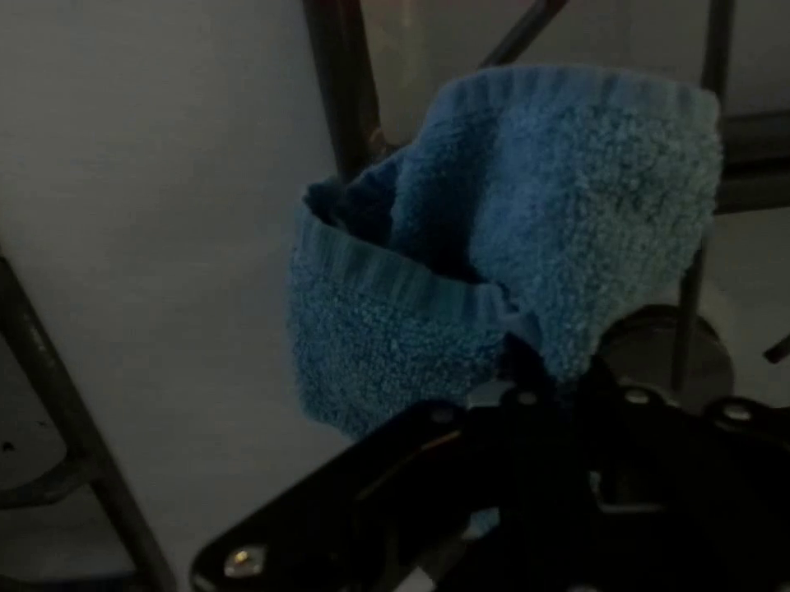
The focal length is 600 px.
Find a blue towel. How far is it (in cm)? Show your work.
Position in the image: (527, 220)
Endpoints: (290, 288), (719, 175)
Size in pixels = √((719 - 290)² + (288 - 175)²) = 444 px
Physical size ≈ 10.5 cm
Depth = focal length × physical size / size in pixels = 600 × 10.5 / 444 = 14.2 cm
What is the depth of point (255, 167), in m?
0.236
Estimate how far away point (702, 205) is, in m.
0.126
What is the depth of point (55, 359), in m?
0.280
